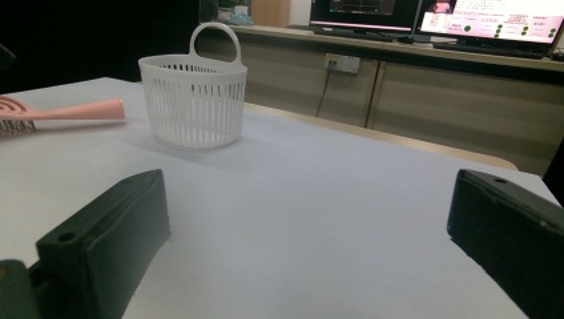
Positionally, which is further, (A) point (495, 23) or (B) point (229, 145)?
(A) point (495, 23)

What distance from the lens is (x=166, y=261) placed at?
199 mm

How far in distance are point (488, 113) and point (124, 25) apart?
158.0 centimetres

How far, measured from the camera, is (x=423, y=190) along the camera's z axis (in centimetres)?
30.5

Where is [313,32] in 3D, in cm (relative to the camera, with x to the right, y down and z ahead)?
(17.8, -71.1, 162.0)

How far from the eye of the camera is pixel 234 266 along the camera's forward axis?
0.653 ft

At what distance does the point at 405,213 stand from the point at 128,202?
25.4cm

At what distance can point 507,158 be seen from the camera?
1.349 meters

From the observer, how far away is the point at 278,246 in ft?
0.718

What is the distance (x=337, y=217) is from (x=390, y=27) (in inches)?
66.15

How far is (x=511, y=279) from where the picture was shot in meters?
0.070

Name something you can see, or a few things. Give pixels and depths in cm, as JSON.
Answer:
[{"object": "monitors", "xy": [431, 16], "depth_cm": 150.0}]

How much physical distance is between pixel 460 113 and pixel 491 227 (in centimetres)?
152.2

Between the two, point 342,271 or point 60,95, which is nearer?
point 342,271

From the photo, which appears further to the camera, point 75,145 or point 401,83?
point 401,83

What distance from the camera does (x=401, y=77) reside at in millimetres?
1402

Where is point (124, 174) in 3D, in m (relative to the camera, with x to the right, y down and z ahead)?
(-0.160, 0.016, 0.293)

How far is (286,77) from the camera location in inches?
63.17
